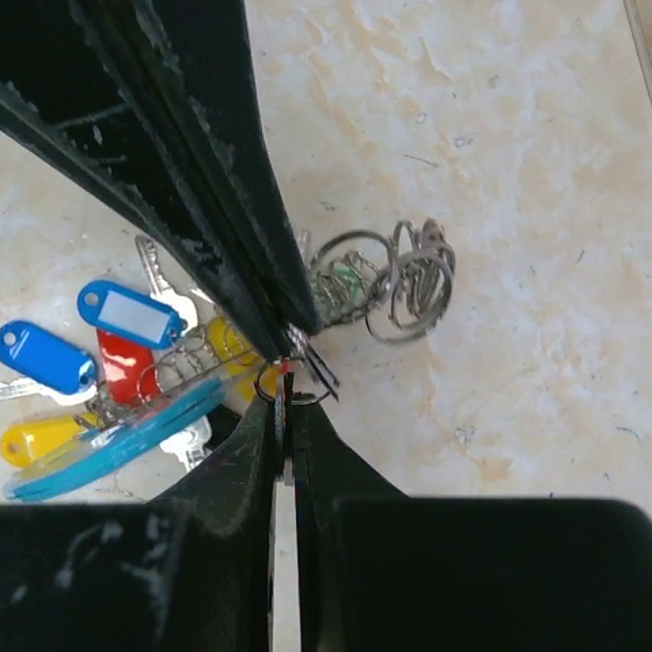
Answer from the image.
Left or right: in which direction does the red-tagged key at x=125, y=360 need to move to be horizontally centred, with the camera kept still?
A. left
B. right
B
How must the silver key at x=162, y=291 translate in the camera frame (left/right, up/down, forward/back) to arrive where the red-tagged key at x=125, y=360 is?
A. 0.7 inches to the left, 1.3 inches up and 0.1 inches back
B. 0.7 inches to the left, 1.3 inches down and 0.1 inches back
B
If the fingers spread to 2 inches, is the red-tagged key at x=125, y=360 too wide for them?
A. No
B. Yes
A
